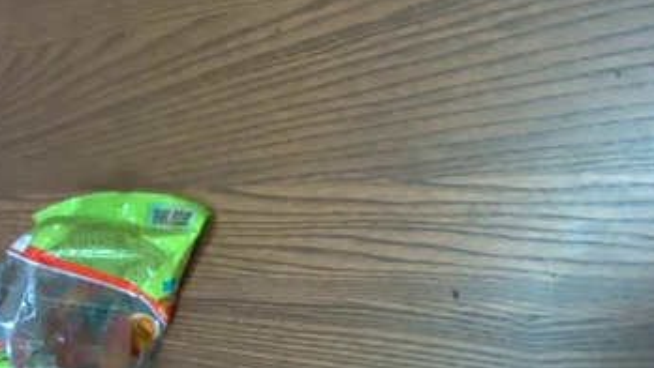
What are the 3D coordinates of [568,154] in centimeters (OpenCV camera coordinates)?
(12.5, -1.5, 30.1)

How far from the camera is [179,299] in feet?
1.396

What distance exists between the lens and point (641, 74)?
0.286m

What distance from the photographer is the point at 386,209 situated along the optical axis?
0.352 meters

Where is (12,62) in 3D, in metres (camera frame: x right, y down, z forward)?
(-0.258, -0.101, 0.537)

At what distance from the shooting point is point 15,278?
15.67 inches

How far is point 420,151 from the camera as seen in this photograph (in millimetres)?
344

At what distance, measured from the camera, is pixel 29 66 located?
1.722 ft

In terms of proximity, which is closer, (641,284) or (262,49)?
(641,284)

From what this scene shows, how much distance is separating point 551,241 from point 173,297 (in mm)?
252

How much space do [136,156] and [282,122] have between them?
126 millimetres

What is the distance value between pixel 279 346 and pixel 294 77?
16.8 centimetres

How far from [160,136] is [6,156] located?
16.7cm

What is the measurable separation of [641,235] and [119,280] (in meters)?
0.309

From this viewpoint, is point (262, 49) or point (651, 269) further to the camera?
point (262, 49)

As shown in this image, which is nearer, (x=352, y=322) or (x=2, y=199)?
(x=352, y=322)

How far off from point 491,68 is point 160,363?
0.293 m

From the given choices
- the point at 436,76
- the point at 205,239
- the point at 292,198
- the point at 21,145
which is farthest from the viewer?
the point at 21,145

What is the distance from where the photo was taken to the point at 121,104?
46.8cm

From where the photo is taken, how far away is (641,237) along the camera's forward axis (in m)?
0.280

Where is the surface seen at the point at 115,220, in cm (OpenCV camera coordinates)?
(-14.0, 2.4, 42.9)

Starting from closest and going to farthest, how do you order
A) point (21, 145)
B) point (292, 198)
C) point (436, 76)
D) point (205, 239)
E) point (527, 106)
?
point (527, 106) → point (436, 76) → point (292, 198) → point (205, 239) → point (21, 145)

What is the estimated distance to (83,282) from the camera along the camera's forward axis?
0.400 m
